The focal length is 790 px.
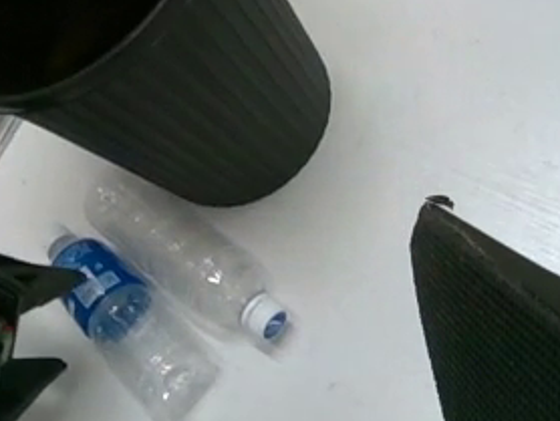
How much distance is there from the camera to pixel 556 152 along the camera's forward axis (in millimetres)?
600

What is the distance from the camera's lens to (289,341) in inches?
25.09

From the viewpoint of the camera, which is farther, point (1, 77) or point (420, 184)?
point (420, 184)

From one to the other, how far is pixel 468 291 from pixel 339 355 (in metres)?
0.506

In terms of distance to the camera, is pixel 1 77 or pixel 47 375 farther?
pixel 47 375

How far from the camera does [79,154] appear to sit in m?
0.790

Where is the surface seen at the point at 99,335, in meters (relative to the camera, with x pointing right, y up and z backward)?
(-0.153, -0.105, -0.669)

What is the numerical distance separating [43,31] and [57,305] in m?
0.262

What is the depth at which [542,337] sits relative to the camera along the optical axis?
95 mm

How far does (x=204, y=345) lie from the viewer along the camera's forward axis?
2.188 feet

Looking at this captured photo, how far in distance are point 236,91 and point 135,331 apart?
10.09 inches

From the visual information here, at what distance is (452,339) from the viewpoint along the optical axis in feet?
0.424

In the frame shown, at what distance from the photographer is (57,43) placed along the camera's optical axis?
2.119ft

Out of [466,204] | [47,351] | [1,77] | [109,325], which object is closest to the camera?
[1,77]

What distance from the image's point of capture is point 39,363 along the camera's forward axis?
25.49 inches

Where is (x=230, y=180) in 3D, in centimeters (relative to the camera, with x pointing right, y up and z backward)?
(-4.1, 2.5, -63.9)

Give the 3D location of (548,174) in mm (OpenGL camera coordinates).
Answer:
(196, 28, -598)

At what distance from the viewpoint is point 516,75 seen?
2.078 ft

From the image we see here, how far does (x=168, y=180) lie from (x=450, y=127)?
22.9 centimetres

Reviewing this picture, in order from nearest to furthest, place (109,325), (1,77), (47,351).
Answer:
(1,77) → (109,325) → (47,351)

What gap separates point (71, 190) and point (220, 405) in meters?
0.275

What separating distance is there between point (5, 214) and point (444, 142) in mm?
455
